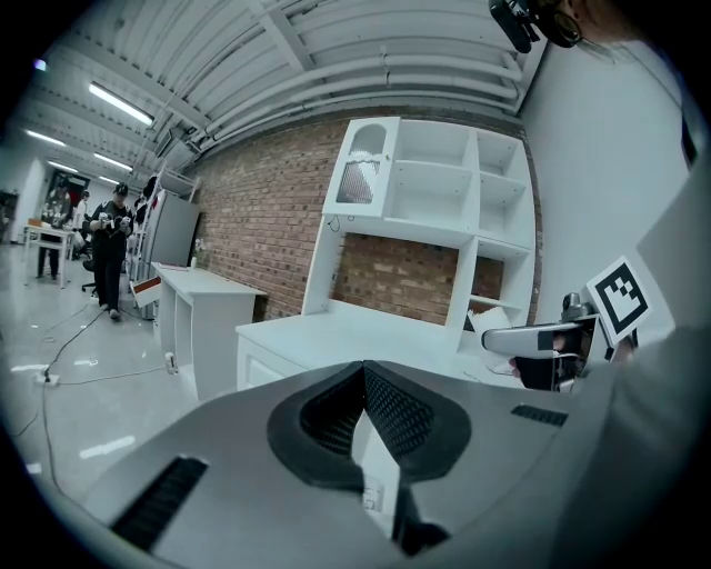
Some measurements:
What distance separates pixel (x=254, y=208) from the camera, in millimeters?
roughly 1326 millimeters

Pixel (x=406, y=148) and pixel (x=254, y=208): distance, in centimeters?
roughly 134.1 centimeters

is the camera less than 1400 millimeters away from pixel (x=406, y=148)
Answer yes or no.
yes

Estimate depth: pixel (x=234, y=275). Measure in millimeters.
roughly 1339 millimeters

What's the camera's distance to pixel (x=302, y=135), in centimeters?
roughly 126.1 centimeters

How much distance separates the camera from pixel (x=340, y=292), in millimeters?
roughly 1062 millimeters

